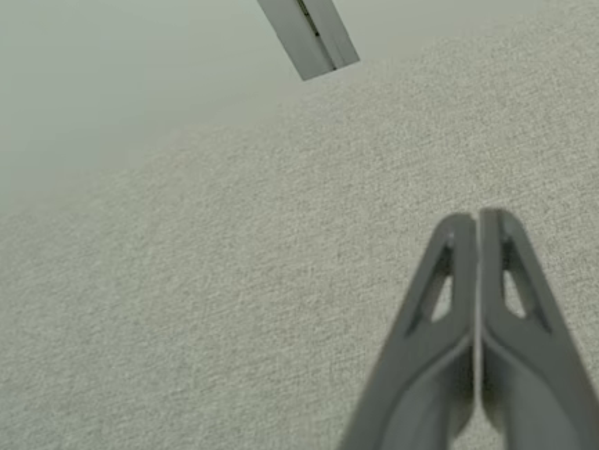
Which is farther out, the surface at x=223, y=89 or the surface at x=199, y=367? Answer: the surface at x=223, y=89
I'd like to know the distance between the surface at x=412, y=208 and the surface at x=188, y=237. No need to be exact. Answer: ~13cm
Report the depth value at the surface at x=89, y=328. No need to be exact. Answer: ~35cm
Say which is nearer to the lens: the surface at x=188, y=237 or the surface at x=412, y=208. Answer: the surface at x=412, y=208
